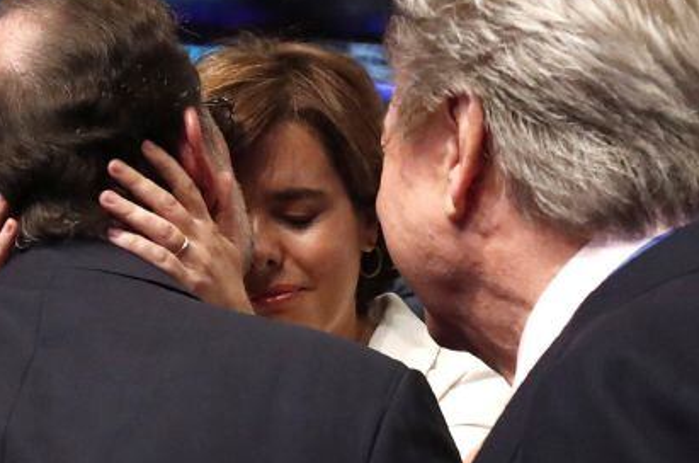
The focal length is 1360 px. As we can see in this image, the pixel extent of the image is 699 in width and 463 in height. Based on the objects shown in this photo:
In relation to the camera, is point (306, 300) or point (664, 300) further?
point (306, 300)

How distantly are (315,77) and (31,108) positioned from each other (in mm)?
758

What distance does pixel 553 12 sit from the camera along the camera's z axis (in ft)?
3.29

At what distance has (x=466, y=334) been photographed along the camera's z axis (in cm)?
115

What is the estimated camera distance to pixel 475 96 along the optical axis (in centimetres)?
106

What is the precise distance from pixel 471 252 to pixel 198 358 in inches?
9.3

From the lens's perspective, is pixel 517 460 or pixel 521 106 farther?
pixel 521 106

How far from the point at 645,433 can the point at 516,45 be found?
343 mm

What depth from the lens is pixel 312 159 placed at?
1.89 m

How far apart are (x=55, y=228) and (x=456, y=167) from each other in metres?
0.37

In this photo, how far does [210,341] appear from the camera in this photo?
3.63 ft

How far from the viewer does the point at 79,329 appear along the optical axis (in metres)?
1.11

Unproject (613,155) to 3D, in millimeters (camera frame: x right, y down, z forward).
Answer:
(188, -54, 991)

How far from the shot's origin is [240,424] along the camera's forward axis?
3.47ft

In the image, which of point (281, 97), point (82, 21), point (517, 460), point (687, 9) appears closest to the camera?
point (517, 460)

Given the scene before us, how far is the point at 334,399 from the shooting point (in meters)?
1.07

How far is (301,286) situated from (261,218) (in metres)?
0.11

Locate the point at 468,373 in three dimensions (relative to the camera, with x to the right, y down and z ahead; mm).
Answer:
(166, 199, 1922)

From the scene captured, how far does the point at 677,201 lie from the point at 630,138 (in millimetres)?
56

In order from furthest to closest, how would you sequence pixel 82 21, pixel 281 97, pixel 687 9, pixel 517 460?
pixel 281 97 > pixel 82 21 > pixel 687 9 > pixel 517 460

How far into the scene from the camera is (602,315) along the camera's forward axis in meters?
0.87

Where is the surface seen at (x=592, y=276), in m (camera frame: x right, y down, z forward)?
(0.18, 0.03, 1.01)

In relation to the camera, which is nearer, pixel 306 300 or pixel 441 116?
pixel 441 116
